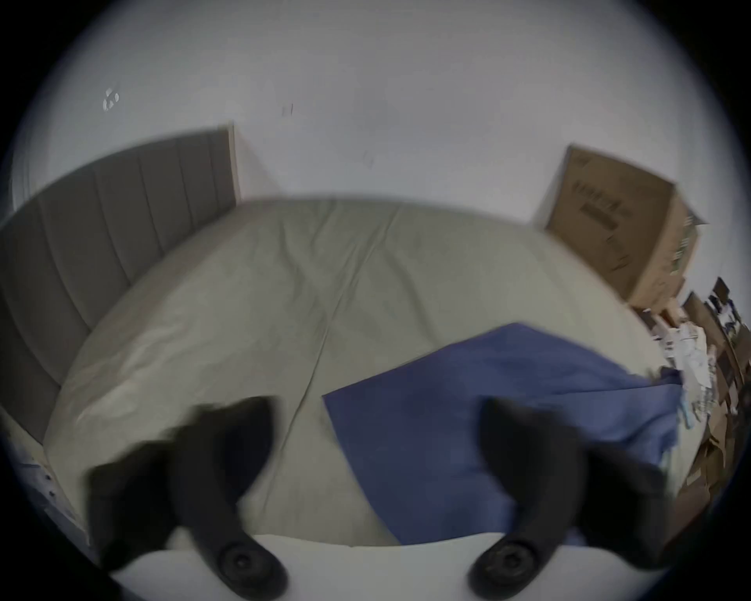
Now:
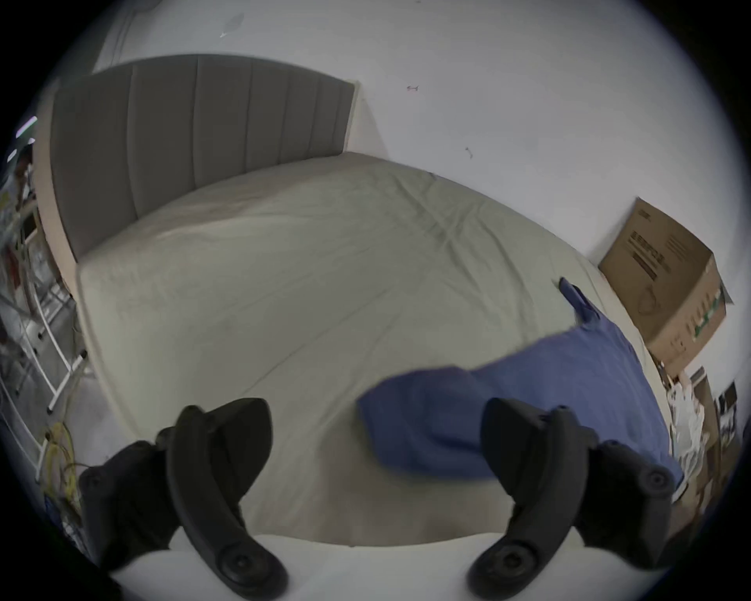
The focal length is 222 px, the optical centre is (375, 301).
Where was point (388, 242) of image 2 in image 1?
[243, 387]
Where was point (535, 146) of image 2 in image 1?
[441, 125]
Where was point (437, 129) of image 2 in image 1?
[325, 144]
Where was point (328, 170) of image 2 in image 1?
[204, 252]
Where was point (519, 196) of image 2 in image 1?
[439, 188]
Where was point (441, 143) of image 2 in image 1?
[333, 158]
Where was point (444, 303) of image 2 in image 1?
[314, 480]
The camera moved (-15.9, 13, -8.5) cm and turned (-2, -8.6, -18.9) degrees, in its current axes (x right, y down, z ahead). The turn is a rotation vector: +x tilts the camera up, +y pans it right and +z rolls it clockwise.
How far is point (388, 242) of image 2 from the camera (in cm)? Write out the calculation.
Same point in image 1: (243, 387)
Lens distortion: too large to triangulate
Depth ≈ 32.3 cm
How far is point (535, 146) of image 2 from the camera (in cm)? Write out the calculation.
Same point in image 1: (441, 125)
Lens distortion: too large to triangulate
Depth ≈ 66.7 cm
